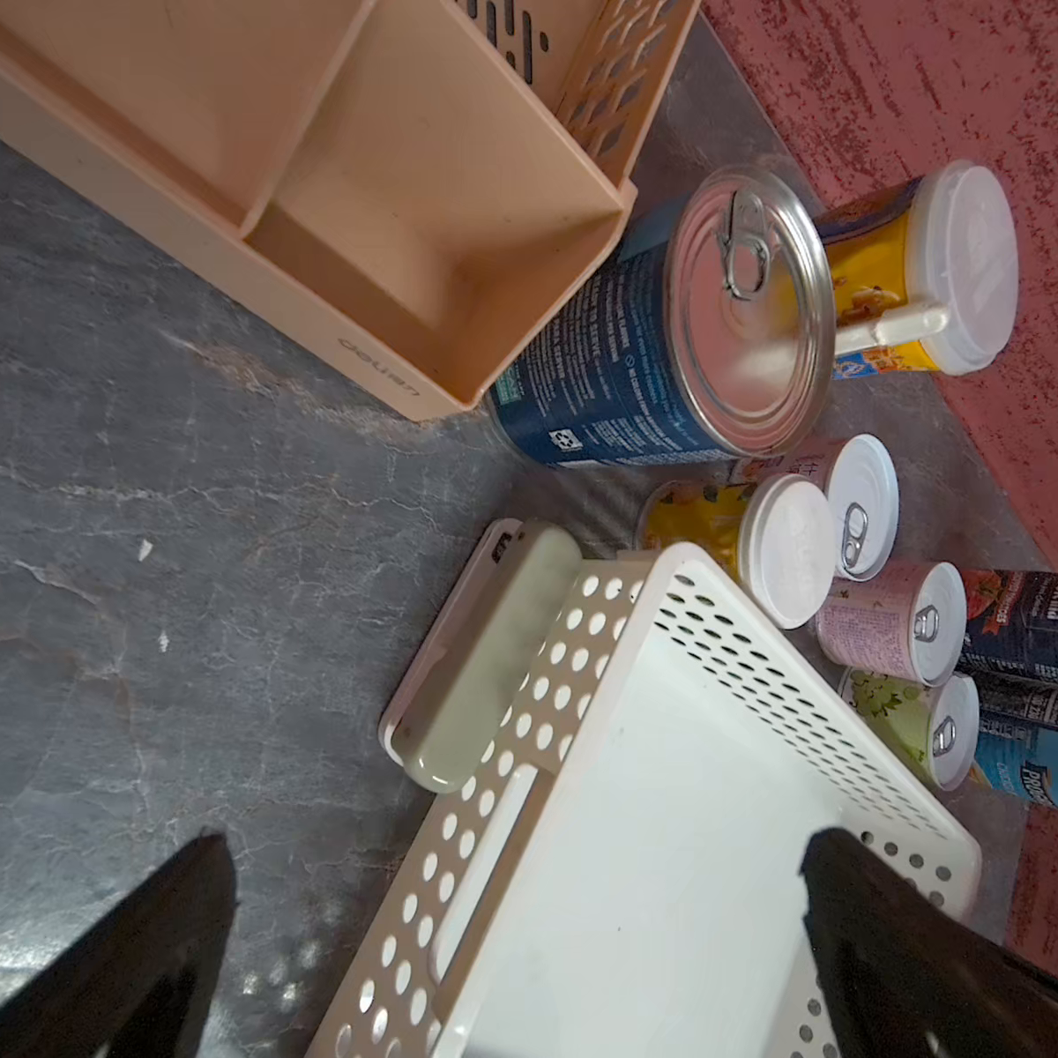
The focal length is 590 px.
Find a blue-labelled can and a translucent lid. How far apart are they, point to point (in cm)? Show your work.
Blue-labelled can: at (680, 365), depth ≈ 17.0 cm
Translucent lid: at (962, 240), depth ≈ 19.7 cm
Difference in the image plane ≈ 11.1 cm
Depth difference = 19.7 - 17.0 = 2.7 cm
Straight-line distance = √(difference in the image plane² + depth difference²) = √(11.1² + 2.7²) = 11.4 cm
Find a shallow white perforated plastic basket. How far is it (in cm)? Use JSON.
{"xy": [592, 912], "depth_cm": 30.1}
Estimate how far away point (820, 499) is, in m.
0.278
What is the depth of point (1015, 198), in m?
0.383
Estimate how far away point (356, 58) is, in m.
0.167
